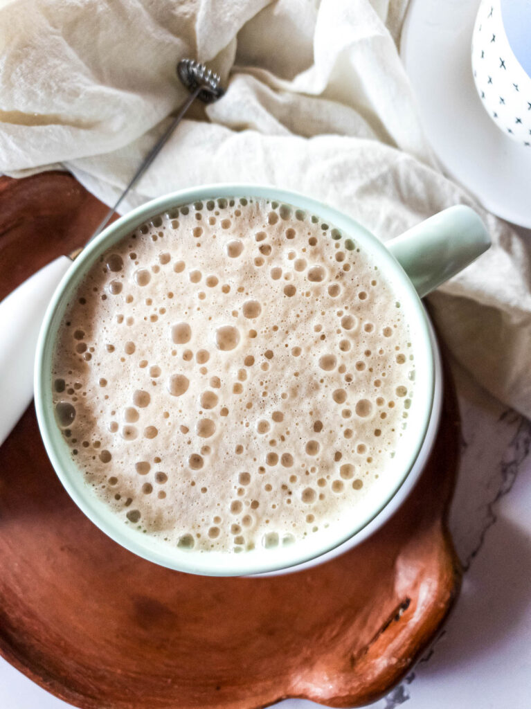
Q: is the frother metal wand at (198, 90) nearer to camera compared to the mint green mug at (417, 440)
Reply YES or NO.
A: NO
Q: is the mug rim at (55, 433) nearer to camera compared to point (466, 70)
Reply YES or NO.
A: YES
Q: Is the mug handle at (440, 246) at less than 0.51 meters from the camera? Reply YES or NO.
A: YES
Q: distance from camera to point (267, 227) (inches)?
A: roughly 8.8 inches
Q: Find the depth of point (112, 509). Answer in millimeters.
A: roughly 221 millimeters
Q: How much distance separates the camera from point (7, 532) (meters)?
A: roughly 0.267 meters
